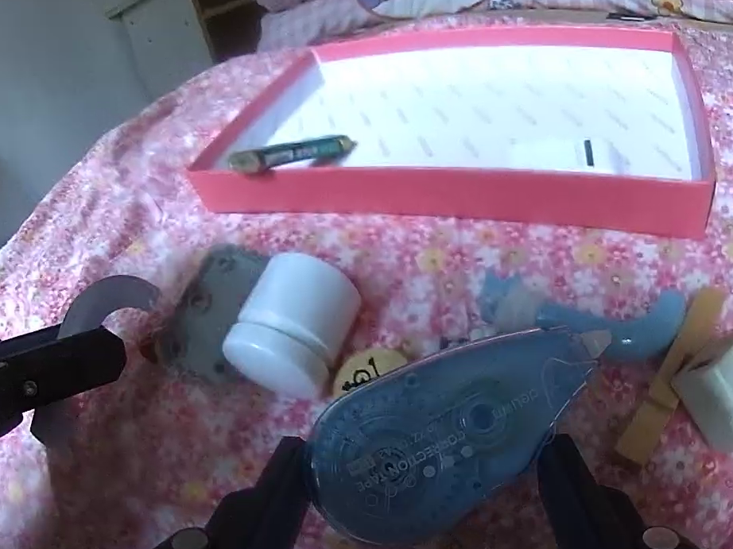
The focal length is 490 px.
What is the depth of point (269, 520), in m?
0.087
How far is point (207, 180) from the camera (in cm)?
25.7
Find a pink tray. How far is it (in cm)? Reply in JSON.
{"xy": [522, 195], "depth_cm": 20.3}
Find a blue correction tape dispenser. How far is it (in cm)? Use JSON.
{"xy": [403, 454], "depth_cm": 11.3}
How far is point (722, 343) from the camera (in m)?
0.134
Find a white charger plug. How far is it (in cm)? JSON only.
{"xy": [730, 389], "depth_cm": 12.0}
